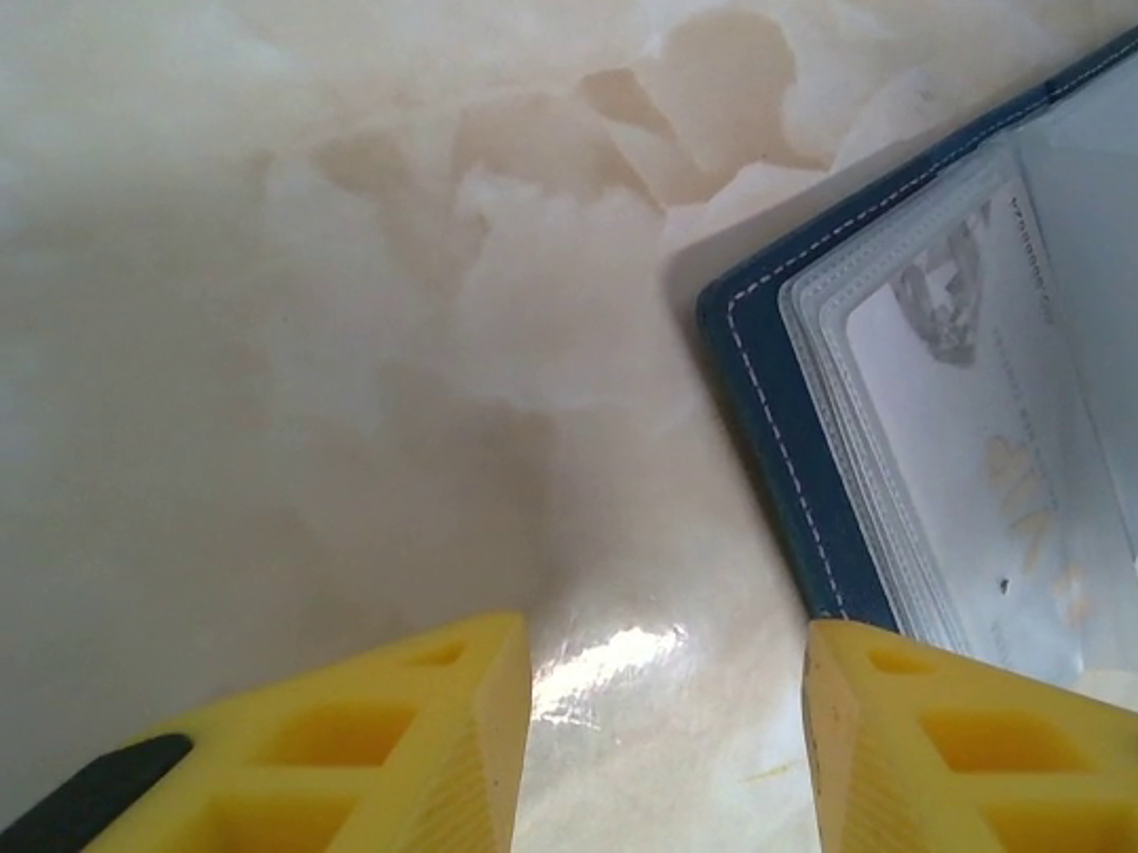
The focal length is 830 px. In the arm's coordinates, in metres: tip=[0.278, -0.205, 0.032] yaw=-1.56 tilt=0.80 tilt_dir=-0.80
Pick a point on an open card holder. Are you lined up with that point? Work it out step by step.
Open card holder: pixel (993, 410)
Going straight down, the gripper lands at: (581, 620)
Error right in the image ~ 0.072 m
Error up in the image ~ 0.028 m
Image right, in the arm's axes = (cos(yaw), sin(yaw)) = (cos(-1.56), sin(-1.56)) = (0.011, -1.000)
Image up, in the arm's axes = (-sin(yaw), cos(yaw)) = (1.000, 0.011)
Move = error right * image right + error up * image up = 0.072 * (0.011, -1.000) + 0.028 * (1.000, 0.011) = (0.029, -0.072) m
Goal = tip + move = (0.278, -0.205) + (0.029, -0.072) = (0.307, -0.277) m
Distance to move = sqrt(0.029**2 + (-0.072)**2) = 0.078 m
Lined up (within 0.02 m)? 0.078 >= 0.02, so no
